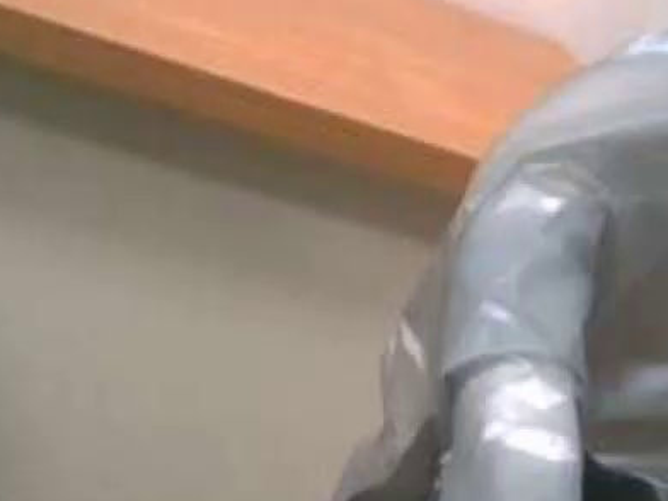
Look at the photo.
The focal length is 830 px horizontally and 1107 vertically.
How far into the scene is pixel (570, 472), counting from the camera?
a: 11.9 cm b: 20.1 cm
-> a: 11.9 cm
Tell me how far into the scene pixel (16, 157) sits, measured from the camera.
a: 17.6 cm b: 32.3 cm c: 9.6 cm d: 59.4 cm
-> b: 32.3 cm
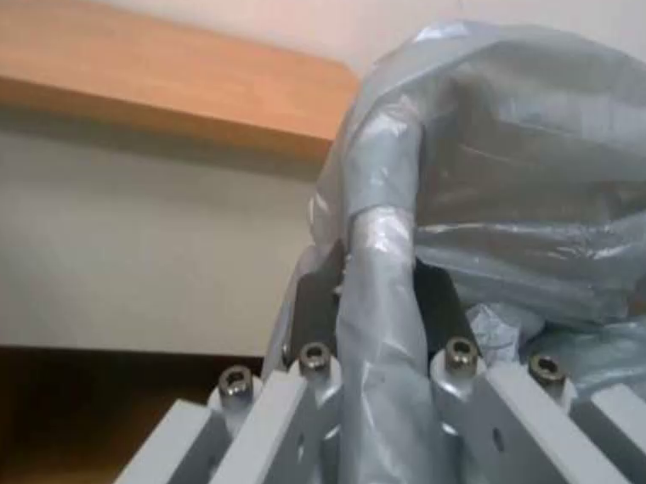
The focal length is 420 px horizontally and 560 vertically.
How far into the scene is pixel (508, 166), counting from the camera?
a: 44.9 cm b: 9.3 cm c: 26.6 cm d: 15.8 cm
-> d: 15.8 cm
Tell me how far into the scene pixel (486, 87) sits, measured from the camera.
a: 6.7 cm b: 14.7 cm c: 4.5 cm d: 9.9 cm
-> b: 14.7 cm
